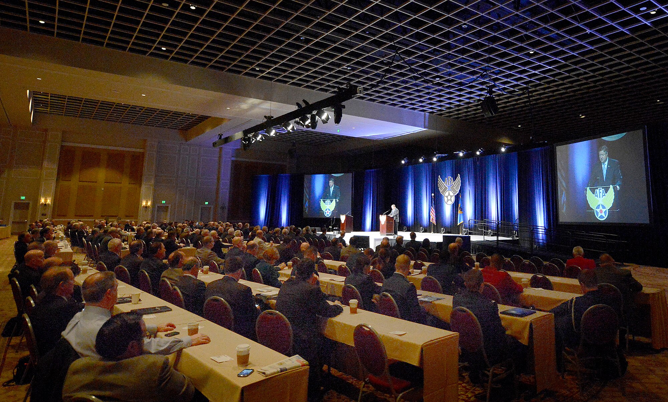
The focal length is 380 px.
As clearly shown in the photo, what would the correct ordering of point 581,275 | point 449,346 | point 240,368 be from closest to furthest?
point 240,368 < point 449,346 < point 581,275

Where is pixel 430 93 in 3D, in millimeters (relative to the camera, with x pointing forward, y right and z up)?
(12453, 3153, 3514)

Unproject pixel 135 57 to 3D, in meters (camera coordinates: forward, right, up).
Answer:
(9.92, -5.19, 3.74)

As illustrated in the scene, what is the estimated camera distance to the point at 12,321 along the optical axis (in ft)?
15.9

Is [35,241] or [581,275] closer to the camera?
[581,275]

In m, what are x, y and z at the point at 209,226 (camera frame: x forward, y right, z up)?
(16.55, -5.42, -1.11)

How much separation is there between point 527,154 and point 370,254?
1131 centimetres

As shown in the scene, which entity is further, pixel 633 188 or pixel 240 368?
pixel 633 188

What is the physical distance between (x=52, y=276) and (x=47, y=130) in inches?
809

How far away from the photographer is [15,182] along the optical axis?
18781mm

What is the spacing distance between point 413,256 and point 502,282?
14.2 feet

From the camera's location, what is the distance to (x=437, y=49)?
9.21 meters

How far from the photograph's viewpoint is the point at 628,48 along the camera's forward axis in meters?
8.81

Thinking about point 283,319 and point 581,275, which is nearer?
point 283,319

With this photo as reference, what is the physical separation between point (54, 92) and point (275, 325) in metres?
12.4

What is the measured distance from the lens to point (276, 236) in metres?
12.4

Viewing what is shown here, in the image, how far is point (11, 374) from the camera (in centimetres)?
400

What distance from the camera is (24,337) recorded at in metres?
5.14

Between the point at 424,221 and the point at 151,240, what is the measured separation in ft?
45.6

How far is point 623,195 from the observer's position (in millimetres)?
11008

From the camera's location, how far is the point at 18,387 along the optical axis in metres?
3.69

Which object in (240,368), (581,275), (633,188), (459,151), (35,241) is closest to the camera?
(240,368)

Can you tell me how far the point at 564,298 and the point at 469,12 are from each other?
5.86m
